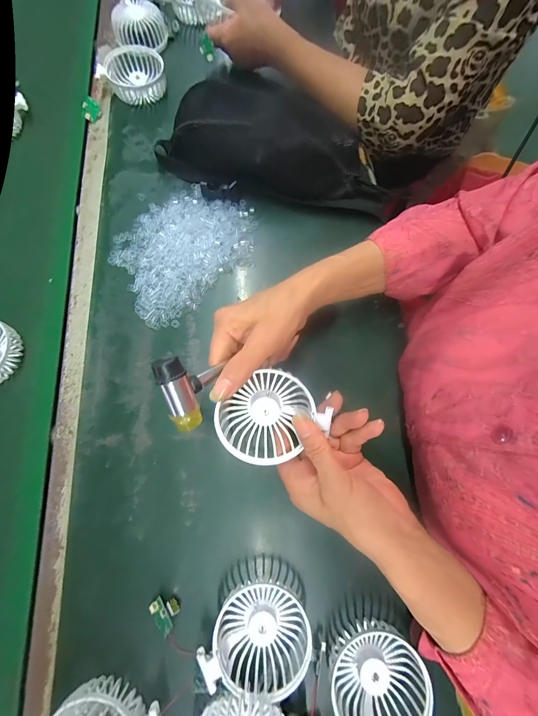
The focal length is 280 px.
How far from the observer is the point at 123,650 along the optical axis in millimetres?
274

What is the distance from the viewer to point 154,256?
367 millimetres

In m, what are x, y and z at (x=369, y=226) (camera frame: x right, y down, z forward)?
(0.149, -0.195, 0.411)

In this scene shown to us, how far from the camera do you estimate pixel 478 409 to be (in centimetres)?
22.4

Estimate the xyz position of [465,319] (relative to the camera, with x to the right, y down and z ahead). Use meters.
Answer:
(0.177, -0.034, 0.248)

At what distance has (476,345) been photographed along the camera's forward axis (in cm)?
23.5

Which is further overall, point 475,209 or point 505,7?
point 505,7

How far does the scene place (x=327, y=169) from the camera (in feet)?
1.22

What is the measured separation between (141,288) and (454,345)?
36.2 cm

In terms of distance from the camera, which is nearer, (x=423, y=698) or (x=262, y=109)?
(x=423, y=698)

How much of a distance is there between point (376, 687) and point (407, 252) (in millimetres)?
411

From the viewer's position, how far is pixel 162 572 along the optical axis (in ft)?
0.96

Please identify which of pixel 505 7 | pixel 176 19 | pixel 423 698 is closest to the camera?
pixel 423 698

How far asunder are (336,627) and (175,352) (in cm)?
34.9

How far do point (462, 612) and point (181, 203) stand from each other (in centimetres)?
52.1

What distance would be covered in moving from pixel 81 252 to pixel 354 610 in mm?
548

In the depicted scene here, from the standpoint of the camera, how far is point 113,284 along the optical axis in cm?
36.8

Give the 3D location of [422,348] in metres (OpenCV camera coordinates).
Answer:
(0.162, -0.010, 0.292)

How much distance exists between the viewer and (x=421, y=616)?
0.21 metres

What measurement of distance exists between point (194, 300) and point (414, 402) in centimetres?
28.9

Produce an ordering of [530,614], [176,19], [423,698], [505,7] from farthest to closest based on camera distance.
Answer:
[176,19]
[505,7]
[423,698]
[530,614]

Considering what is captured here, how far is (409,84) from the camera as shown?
15.23 inches

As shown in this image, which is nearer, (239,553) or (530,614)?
(530,614)
